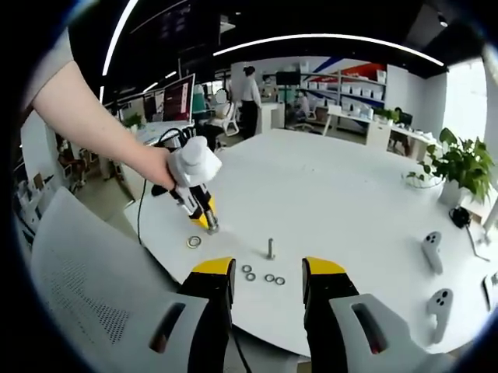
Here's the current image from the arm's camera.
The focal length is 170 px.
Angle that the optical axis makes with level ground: 32 deg
